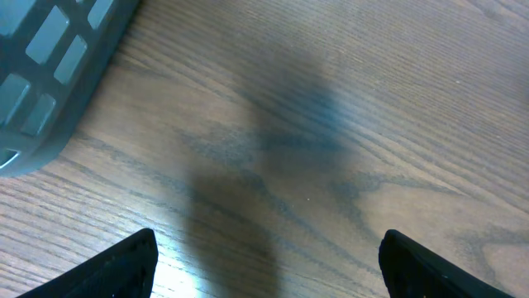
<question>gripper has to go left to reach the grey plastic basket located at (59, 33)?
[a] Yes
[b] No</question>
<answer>[a] Yes</answer>
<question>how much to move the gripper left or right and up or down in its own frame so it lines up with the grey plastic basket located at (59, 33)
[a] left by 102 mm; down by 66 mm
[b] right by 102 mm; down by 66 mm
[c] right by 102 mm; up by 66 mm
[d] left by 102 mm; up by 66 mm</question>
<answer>[d] left by 102 mm; up by 66 mm</answer>
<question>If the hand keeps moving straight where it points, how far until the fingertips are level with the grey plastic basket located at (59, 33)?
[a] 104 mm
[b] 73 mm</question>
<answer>[b] 73 mm</answer>
